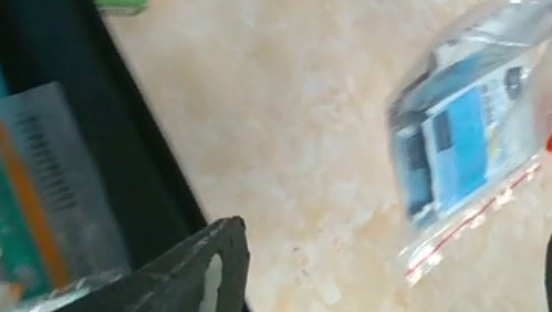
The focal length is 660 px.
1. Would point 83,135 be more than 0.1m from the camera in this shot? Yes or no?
yes
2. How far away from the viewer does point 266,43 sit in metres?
about 0.421m
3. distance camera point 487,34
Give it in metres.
about 0.185m
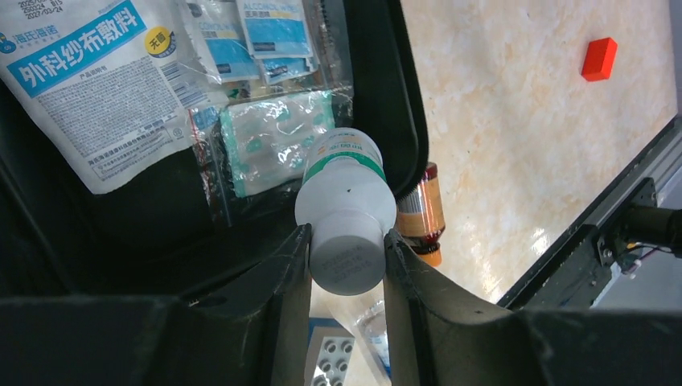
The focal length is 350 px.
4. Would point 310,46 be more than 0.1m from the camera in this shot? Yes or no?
yes
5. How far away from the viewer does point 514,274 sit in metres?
about 0.460m
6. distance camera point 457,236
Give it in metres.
about 0.397m
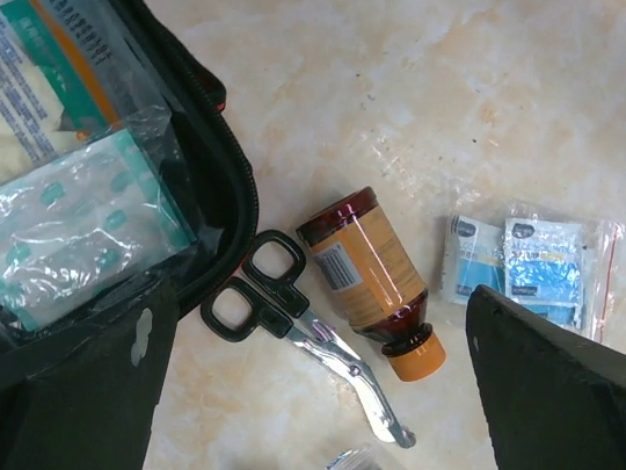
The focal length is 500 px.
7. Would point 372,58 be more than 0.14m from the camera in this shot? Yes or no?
yes
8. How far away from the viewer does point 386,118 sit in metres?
about 0.290m
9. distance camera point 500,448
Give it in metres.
about 0.120m
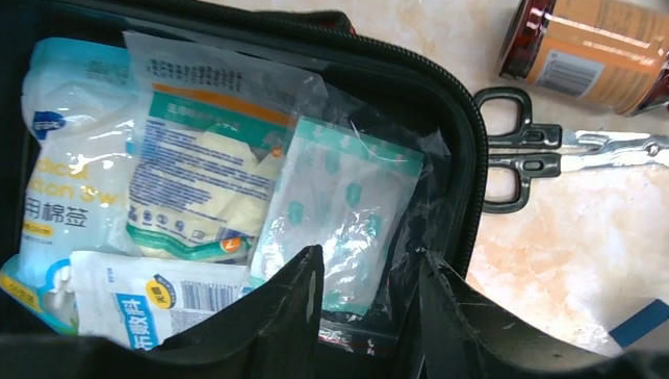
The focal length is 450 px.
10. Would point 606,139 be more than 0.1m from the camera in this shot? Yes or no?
yes
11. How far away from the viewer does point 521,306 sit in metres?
about 0.235m
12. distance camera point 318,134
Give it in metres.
about 0.217m
